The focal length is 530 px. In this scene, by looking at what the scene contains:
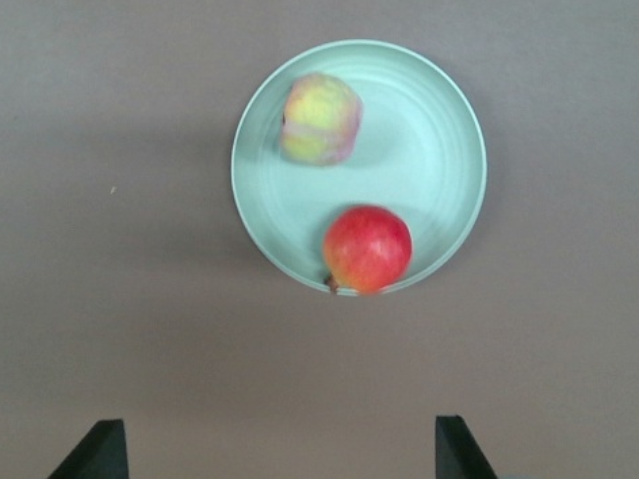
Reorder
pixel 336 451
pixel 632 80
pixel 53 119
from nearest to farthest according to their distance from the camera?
1. pixel 632 80
2. pixel 53 119
3. pixel 336 451

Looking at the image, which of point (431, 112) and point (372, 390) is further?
point (372, 390)

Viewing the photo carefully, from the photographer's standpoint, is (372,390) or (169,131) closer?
(169,131)

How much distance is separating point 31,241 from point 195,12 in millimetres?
290

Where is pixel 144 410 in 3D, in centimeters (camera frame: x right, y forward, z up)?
(-19.4, 57.9, -19.0)

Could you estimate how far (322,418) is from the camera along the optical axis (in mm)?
555

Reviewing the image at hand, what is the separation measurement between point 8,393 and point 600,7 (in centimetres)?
71.3

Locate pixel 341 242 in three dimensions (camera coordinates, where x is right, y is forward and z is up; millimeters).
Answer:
(19, 441, -3)

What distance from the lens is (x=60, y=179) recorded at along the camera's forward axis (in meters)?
0.520

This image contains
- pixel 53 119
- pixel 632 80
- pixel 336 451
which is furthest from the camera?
pixel 336 451

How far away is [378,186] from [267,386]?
0.242 meters

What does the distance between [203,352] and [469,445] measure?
0.456 metres

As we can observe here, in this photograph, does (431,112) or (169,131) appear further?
(169,131)

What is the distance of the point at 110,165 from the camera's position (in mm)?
510

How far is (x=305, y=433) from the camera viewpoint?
1.842 feet

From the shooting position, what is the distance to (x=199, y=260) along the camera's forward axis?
52.5cm

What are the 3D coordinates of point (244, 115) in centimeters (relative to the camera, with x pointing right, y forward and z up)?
(-6.6, 45.9, 10.9)

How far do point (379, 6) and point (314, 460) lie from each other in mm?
461

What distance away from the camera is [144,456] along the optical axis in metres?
0.595

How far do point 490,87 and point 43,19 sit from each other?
0.413 metres

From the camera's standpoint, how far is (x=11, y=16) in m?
0.484

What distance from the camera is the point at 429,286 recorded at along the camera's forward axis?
1.654 feet

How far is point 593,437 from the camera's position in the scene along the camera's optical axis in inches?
20.62
